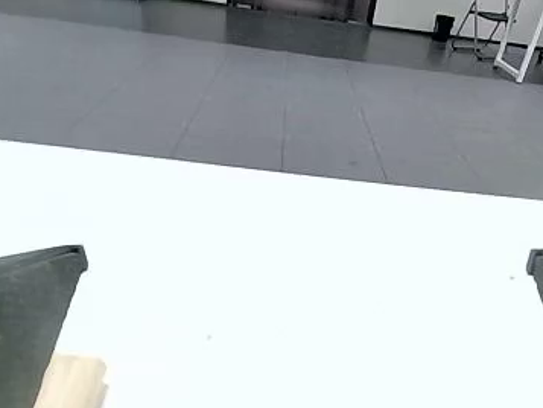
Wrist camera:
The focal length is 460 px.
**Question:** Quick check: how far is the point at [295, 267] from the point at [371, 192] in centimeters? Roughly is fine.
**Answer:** The distance is about 14 cm.

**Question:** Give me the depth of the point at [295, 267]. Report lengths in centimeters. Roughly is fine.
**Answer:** That's 31 cm.

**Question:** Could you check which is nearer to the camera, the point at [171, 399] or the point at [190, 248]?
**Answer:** The point at [171, 399] is closest.

